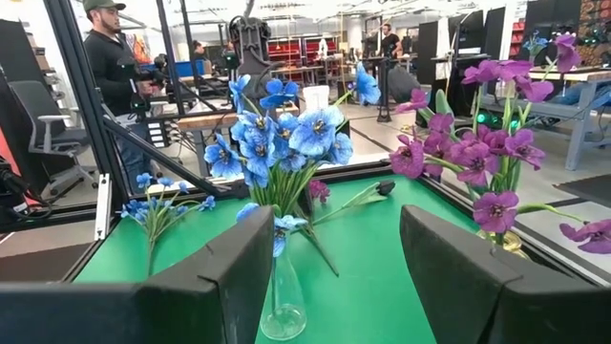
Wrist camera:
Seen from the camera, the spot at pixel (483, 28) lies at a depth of 3.56 m.
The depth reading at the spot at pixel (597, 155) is 2.91 m.
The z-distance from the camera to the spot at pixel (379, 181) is 0.79 m.
